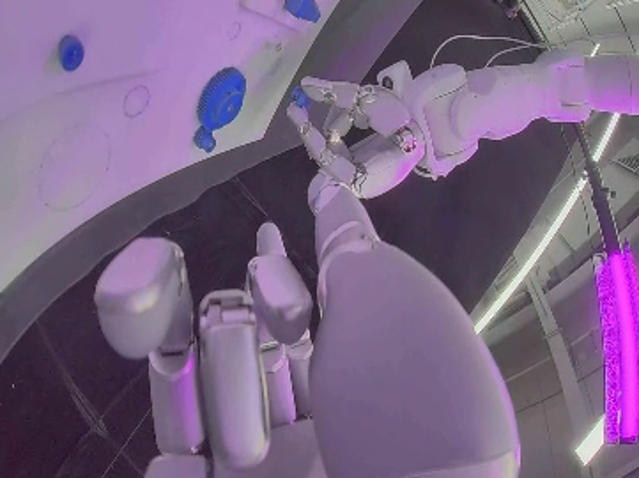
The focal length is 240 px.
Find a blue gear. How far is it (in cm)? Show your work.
Position in the image: (222, 92)
Edge pixels: (203, 127), (240, 72)
Span in the image = √((240 − 203)² + (127 − 72)²) = 66 px
True span ≈ 6.1 cm
Depth = focal length × true span ÷ span in the image = 240 × 6.1 ÷ 66 = 22.2 cm
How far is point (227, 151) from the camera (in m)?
0.325
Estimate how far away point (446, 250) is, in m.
1.067
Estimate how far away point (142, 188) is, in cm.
20.2
